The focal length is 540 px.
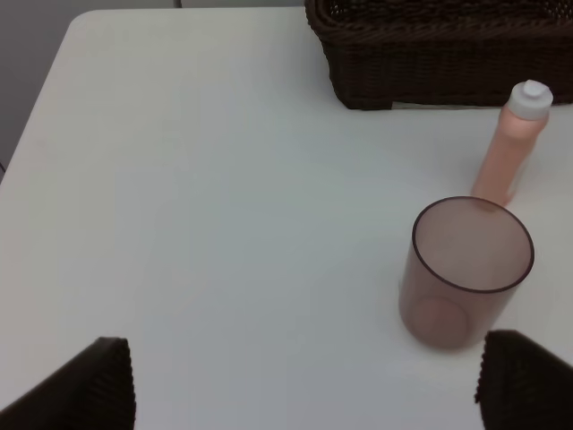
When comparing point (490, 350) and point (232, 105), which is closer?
point (490, 350)

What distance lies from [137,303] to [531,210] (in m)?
0.33

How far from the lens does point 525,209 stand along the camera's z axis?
461 mm

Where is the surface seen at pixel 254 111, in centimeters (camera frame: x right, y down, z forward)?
(-3.1, -10.1, 55.5)

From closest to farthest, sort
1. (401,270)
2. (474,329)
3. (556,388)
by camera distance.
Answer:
(556,388) < (474,329) < (401,270)

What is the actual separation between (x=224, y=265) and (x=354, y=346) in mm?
120

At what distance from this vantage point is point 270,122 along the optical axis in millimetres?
544

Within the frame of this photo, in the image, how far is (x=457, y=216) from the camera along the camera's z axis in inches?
14.10

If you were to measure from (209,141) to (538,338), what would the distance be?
0.33 m

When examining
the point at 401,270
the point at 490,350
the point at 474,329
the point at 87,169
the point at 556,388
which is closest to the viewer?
the point at 556,388

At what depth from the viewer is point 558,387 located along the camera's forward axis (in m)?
0.09

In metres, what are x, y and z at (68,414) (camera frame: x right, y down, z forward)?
(-0.034, 0.032, 0.088)

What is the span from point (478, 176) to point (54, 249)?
358 millimetres

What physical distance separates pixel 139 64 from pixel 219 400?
401 millimetres

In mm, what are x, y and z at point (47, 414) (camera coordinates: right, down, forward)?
(-36, 31, 83)

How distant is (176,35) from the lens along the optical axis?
64.8 centimetres

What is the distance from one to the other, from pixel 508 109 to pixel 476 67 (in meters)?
0.12

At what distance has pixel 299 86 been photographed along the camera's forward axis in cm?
57.9

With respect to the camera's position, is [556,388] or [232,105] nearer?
[556,388]

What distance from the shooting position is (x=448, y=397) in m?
0.36

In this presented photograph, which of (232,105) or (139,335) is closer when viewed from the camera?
(139,335)

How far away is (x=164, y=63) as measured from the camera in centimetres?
61.3

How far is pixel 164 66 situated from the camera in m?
0.61
